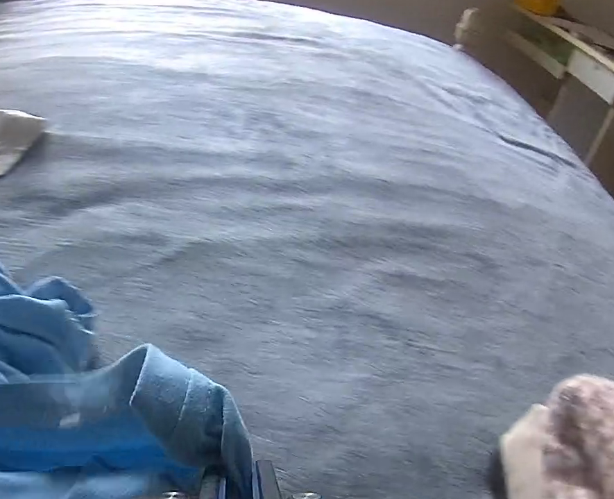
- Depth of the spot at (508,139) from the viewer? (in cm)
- It's roughly 86.6 cm from the lens.
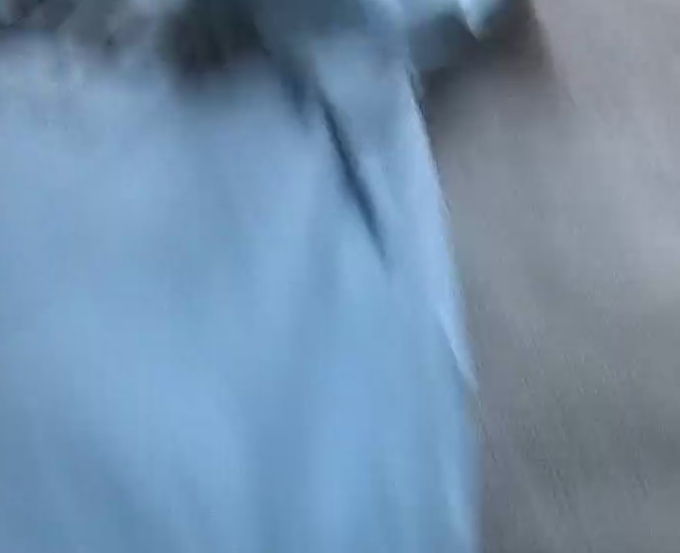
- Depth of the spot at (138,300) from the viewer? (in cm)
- It's roughly 26.4 cm from the lens.
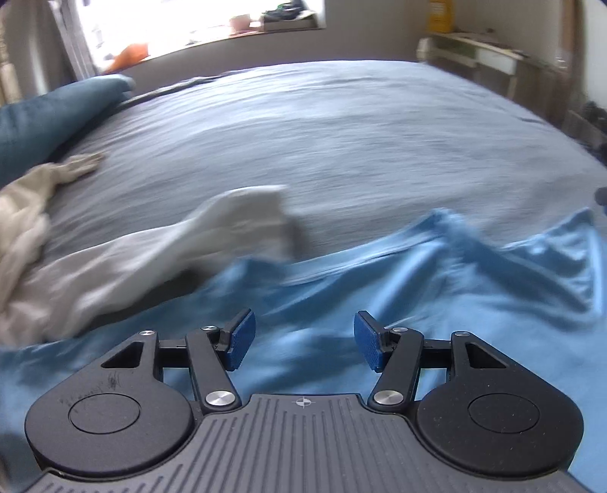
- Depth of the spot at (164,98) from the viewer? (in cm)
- It's roughly 74.3 cm from the lens.
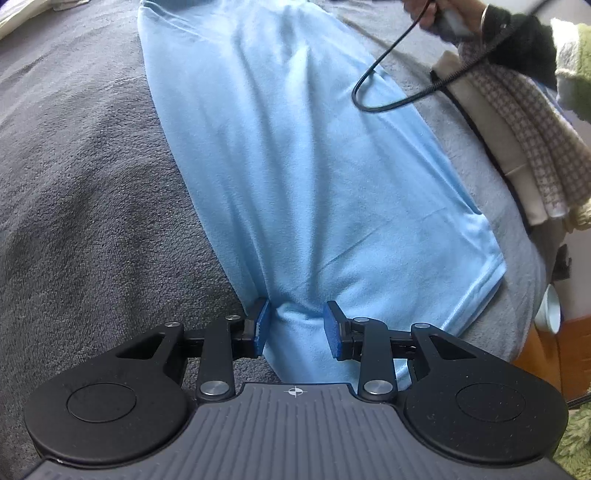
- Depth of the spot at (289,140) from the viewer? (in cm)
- It's roughly 17.9 cm from the lens.
